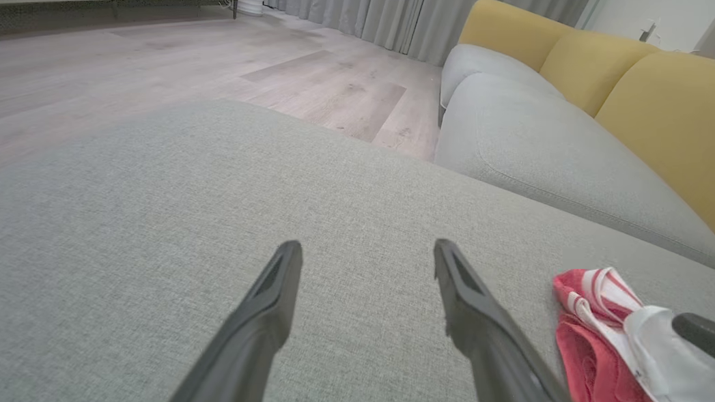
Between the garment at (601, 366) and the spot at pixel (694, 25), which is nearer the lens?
From the camera's viewpoint, the closer of the spot at pixel (694, 25) and the garment at (601, 366) is the garment at (601, 366).
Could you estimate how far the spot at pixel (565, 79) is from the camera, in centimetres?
In this image, the depth of the spot at pixel (565, 79) is roughly 190.8 centimetres.
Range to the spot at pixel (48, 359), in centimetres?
In camera coordinates, the spot at pixel (48, 359) has a depth of 15.2 centimetres.
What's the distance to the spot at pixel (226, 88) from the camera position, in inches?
In this image, the depth of the spot at pixel (226, 88) is roughly 58.0 inches.
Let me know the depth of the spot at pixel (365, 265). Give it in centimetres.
In camera coordinates, the spot at pixel (365, 265) has a depth of 24.4 centimetres.
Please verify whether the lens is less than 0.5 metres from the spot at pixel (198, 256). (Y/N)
Y
